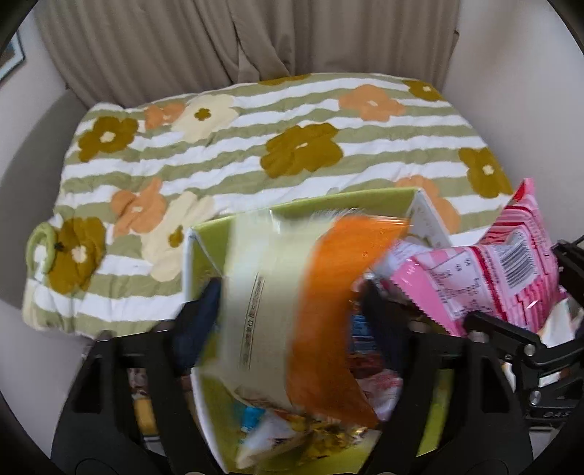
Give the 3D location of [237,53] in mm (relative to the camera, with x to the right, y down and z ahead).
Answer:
(-253, -786, 786)

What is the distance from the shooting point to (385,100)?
0.79m

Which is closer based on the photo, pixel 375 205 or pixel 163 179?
pixel 375 205

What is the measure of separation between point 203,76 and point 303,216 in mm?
1093

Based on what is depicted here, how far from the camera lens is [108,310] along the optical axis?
1.407 feet

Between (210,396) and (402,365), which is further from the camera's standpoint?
(210,396)

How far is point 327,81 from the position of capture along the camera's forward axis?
2.735 feet

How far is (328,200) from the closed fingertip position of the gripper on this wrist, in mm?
108

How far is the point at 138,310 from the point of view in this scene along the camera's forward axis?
17.18 inches

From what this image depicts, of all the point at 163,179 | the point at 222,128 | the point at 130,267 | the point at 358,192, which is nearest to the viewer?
the point at 358,192

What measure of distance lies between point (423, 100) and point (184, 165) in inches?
41.24

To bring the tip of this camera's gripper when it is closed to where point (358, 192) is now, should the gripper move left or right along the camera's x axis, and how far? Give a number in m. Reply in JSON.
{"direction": "right", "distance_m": 0.066}

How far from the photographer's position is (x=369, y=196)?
217 mm

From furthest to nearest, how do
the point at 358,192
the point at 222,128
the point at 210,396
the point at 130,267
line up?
the point at 222,128, the point at 130,267, the point at 358,192, the point at 210,396

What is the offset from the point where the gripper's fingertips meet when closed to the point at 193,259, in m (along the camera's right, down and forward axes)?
(-0.091, -0.003, 0.062)

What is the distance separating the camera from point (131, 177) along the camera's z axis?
62.3 cm

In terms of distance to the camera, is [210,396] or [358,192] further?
[358,192]

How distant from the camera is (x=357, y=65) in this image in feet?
3.05

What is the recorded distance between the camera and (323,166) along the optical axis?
0.63 meters

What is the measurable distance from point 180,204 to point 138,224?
0.15m

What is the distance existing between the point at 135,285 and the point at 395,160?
0.83 m

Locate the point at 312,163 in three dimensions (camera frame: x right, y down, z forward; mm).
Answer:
(58, -181, 636)

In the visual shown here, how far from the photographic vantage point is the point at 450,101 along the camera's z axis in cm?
89.8

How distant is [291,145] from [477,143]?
78.4 cm

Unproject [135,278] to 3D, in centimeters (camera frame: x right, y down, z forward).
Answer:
(-41.5, 14.0, 47.9)

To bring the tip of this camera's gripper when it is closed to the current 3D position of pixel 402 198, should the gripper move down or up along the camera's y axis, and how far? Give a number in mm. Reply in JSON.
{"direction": "up", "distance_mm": 63}

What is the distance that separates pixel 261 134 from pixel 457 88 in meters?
1.11
